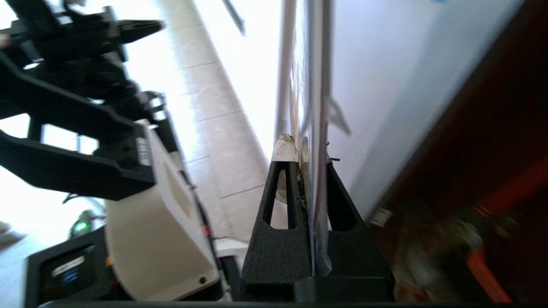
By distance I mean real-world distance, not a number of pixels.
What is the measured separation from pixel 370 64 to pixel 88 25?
49.7 cm

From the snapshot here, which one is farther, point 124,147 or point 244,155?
point 244,155

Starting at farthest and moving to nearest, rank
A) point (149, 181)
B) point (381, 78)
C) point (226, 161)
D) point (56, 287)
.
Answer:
point (226, 161)
point (381, 78)
point (56, 287)
point (149, 181)

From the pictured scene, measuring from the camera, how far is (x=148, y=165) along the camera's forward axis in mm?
305

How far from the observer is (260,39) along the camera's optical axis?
1.06 metres

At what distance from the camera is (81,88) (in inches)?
17.96

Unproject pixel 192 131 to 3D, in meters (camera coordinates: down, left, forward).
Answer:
(-0.173, 0.568, 1.884)

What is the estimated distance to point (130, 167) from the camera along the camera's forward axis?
0.29 meters

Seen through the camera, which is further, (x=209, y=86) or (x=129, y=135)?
(x=209, y=86)

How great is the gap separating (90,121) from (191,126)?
1.68m

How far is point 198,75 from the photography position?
7.221 ft

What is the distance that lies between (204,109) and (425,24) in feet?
5.72

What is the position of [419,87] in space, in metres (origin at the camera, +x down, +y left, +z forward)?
(-0.115, -0.234, 0.459)

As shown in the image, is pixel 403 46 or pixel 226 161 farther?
pixel 226 161

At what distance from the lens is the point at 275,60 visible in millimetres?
979

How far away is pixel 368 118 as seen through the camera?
62.0cm

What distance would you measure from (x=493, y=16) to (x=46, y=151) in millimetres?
461

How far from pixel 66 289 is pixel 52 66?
33.8 centimetres

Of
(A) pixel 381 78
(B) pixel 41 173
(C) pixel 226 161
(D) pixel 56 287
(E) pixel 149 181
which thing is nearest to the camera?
(B) pixel 41 173

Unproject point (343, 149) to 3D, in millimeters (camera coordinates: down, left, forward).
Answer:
(-22, -178, 756)

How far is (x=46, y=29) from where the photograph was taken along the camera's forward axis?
411 millimetres

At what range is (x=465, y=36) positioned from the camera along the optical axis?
36.1cm

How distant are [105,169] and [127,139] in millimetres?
70
